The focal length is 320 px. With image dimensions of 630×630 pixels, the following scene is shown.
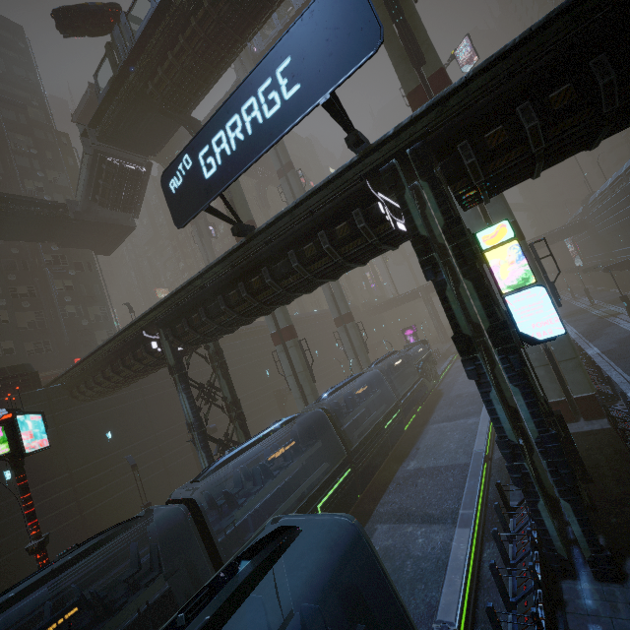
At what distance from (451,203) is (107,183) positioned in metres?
28.8

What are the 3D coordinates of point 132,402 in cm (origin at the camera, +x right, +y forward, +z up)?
(-1493, 2575, -712)

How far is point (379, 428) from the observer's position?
1989 centimetres

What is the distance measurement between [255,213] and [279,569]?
212 ft

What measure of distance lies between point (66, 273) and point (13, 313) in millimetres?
6621

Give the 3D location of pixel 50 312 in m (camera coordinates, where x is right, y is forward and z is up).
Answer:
(-27.53, 32.81, 0.26)

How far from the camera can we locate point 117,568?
18312 mm

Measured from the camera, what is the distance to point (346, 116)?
801 cm

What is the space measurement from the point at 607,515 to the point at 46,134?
195ft

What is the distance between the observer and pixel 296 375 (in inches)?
952

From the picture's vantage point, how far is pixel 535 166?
8.07 meters

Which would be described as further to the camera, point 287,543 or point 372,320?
point 372,320

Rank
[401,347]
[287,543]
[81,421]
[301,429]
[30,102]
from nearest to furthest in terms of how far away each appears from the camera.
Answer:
1. [287,543]
2. [301,429]
3. [81,421]
4. [30,102]
5. [401,347]

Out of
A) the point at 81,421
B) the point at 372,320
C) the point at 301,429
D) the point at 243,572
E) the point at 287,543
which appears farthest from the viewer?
the point at 372,320

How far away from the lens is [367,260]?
12.0 m

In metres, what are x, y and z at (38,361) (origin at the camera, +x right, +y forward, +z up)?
(-27.19, 31.02, -4.60)

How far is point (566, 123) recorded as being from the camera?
23.0 ft

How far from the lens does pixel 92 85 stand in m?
33.1

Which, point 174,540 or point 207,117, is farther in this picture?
point 207,117

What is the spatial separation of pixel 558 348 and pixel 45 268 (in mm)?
43693

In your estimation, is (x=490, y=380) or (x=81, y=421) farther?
(x=81, y=421)

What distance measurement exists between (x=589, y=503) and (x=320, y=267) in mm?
11016

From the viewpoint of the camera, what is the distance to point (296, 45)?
24.1 ft
